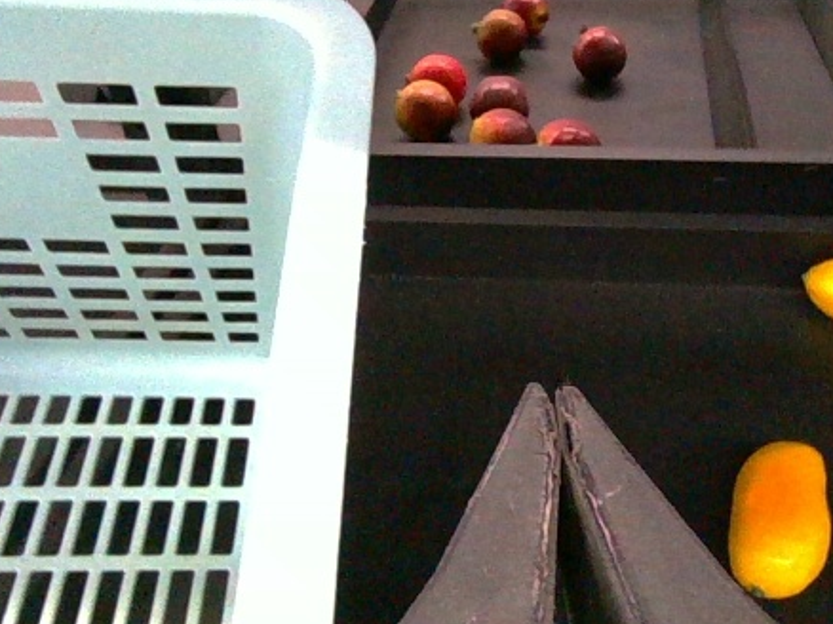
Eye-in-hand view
[INFO] the little yellow fruit at (782, 514) width (real): 6.6 centimetres.
[INFO] physical length of the little yellow fruit at (782, 514): 11.2 centimetres.
[INFO] the little yellow fruit at (782, 514) vs the basket farther: The little yellow fruit.
[INFO] true distance the basket at (122, 153) to the little yellow fruit at (782, 514): 46.5 centimetres.
